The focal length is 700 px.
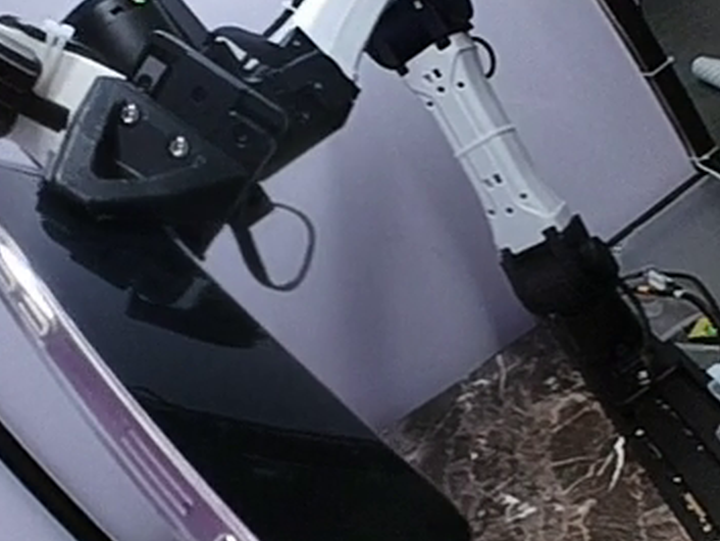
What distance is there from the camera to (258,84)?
0.350m

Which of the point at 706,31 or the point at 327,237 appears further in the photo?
the point at 706,31

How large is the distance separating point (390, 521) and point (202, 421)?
0.141ft

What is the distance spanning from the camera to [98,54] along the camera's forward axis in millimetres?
306

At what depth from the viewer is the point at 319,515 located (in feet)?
0.400

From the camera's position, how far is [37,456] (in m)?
0.952

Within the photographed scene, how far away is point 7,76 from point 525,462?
526 mm

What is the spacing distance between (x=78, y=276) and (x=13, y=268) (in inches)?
0.62

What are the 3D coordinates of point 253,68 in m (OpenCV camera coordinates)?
(-0.057, -0.107, 0.360)

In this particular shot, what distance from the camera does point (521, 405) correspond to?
0.692 meters

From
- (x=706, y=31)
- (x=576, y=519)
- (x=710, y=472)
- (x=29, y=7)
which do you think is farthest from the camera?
(x=706, y=31)

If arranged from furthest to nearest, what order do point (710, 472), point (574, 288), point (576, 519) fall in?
1. point (574, 288)
2. point (576, 519)
3. point (710, 472)

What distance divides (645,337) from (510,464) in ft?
0.552

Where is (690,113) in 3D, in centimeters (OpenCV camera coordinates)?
(41.0, -19.1, 78.7)

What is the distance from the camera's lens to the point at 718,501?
0.420 metres

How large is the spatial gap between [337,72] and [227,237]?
0.491 meters

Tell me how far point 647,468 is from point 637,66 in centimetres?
50.4

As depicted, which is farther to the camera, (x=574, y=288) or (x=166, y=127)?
(x=574, y=288)

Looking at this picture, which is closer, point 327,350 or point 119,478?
point 327,350

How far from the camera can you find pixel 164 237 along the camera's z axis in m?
0.208

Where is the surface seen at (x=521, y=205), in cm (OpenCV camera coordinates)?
(13.7, -5.5, 58.2)

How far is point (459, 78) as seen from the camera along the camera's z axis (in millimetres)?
569

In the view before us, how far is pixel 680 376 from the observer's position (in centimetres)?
55.1
